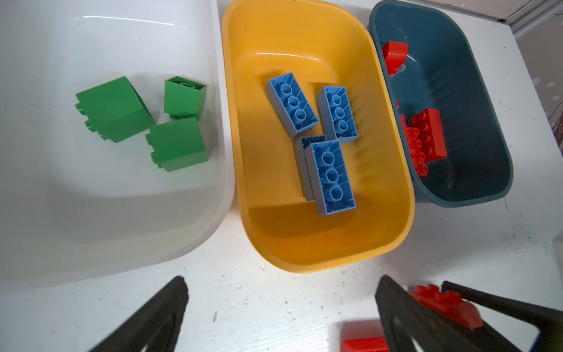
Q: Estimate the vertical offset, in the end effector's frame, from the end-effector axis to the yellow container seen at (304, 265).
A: 1.4 inches down.
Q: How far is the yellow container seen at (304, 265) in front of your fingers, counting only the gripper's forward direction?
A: 1.6 inches.
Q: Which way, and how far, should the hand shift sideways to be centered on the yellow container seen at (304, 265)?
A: 0.8 inches right.
